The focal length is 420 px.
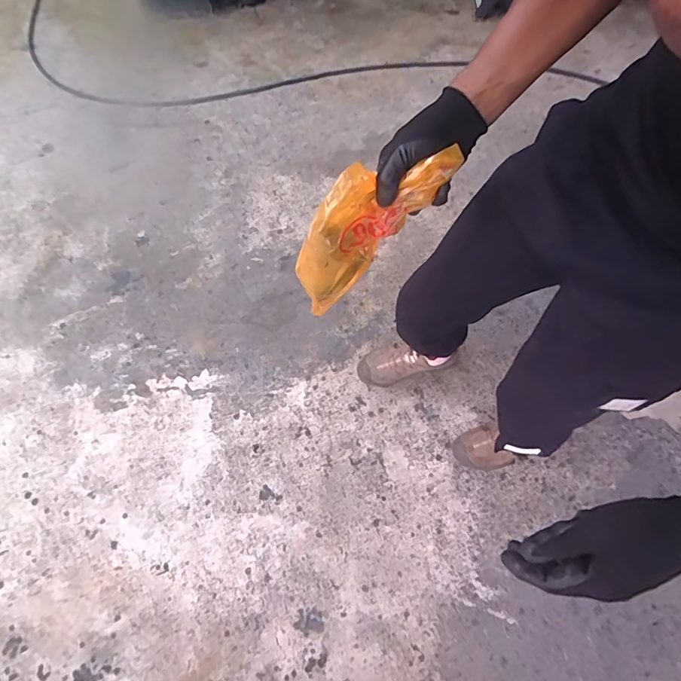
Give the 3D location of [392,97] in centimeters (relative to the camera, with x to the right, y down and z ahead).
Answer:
(21.1, -97.9, 169.9)

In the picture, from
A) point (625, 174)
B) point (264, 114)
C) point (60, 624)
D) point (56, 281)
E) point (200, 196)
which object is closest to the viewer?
point (625, 174)

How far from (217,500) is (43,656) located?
0.49 metres

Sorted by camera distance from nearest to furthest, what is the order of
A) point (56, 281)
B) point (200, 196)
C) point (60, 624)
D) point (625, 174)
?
point (625, 174) → point (60, 624) → point (56, 281) → point (200, 196)

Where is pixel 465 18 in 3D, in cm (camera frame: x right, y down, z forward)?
(55.0, -142.0, 185.8)

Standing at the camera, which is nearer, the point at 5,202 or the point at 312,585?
the point at 312,585

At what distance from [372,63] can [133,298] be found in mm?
1378

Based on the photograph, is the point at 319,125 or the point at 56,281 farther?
the point at 319,125

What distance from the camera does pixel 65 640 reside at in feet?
3.20

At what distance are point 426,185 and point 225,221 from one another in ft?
3.73

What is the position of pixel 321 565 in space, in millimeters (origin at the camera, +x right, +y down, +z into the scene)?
(-47, 553, 1037)

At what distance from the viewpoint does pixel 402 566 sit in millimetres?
1033

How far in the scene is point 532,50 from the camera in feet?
1.41

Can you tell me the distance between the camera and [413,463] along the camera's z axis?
3.739 ft

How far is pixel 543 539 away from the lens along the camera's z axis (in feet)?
1.25

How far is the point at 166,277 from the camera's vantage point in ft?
4.56

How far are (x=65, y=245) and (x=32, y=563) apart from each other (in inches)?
38.49

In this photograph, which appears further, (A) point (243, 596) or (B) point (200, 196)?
(B) point (200, 196)

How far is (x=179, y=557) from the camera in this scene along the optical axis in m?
1.05

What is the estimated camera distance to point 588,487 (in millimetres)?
1109

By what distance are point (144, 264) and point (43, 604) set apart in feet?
3.19

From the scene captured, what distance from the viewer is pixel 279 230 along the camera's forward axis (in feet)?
4.75

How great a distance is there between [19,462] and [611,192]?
1.44m
